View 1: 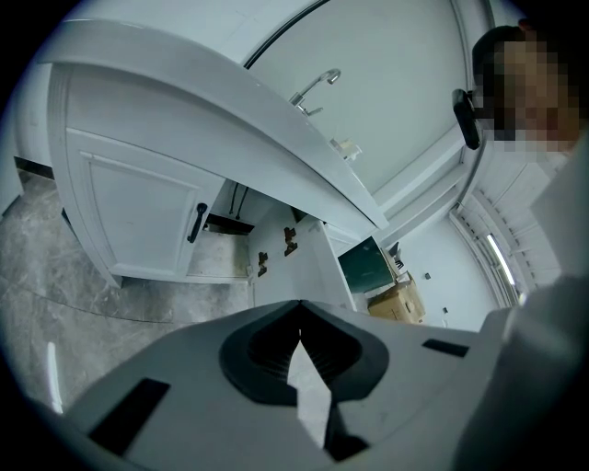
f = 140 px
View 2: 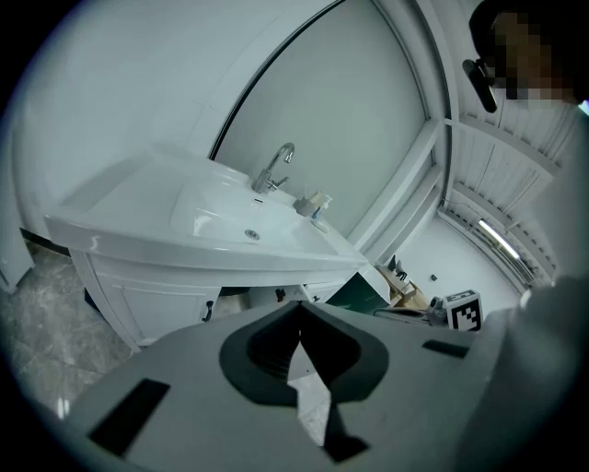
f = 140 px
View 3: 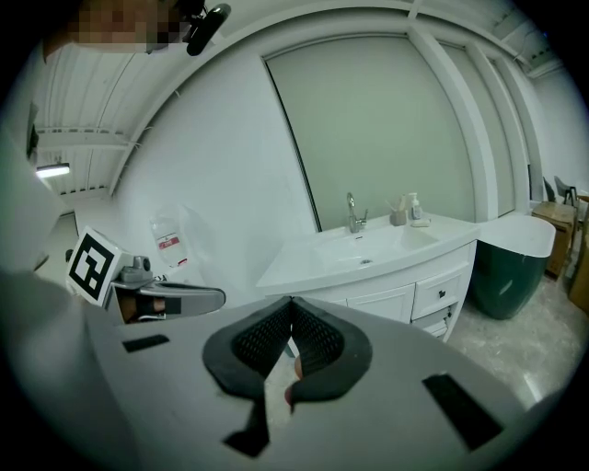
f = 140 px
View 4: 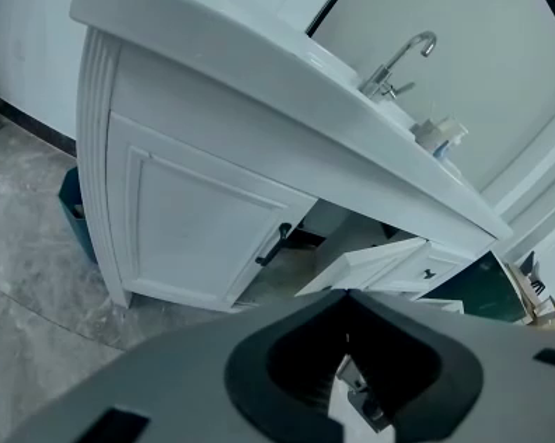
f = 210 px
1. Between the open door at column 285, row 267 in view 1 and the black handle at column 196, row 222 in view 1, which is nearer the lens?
The black handle
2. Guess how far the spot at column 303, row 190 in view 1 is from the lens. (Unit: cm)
About 27 centimetres
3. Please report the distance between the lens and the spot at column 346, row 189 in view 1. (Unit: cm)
About 28 centimetres
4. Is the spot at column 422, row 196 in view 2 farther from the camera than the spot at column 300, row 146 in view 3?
Yes
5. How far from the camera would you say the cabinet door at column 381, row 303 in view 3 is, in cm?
About 48 centimetres
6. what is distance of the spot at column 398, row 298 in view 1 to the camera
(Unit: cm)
About 141 centimetres
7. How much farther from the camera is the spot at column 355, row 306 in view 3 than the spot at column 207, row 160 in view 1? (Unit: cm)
35 centimetres
